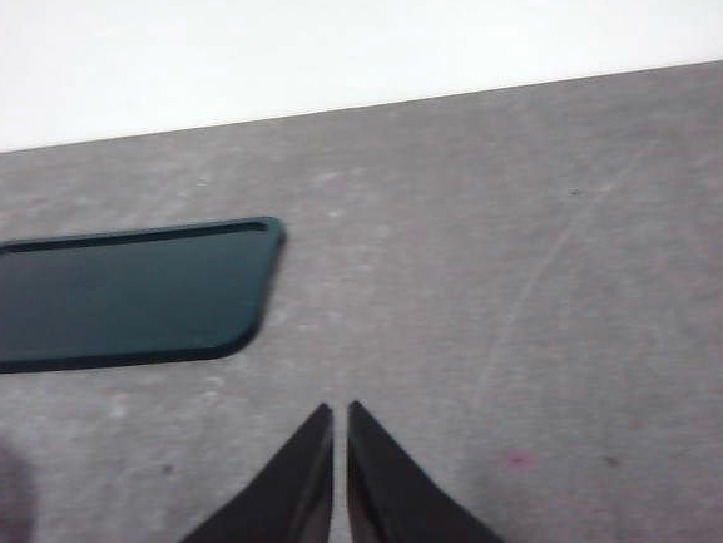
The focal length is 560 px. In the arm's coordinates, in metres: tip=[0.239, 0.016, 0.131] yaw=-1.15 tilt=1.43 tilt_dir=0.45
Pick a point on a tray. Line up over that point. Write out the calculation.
Tray: pixel (103, 294)
Where the gripper would land: below the picture
Offset right in the picture ≈ -0.188 m
Offset up in the picture ≈ 0.255 m
Picture right, in the arm's axes = (cos(yaw), sin(yaw)) = (cos(-1.15), sin(-1.15)) = (0.408, -0.913)
Picture up, in the arm's axes = (-sin(yaw), cos(yaw)) = (0.913, 0.408)
Move = offset right × picture right + offset up × picture up = -0.188 × (0.408, -0.913) + 0.255 × (0.913, 0.408) = (0.156, 0.276) m
Goal = tip + move = (0.239, 0.016) + (0.156, 0.276) = (0.395, 0.292) m
Distance to move = √(0.156² + 0.276²) = 0.317 m
Already lined up (within 0.02 m)? 0.317 ≥ 0.02, so no
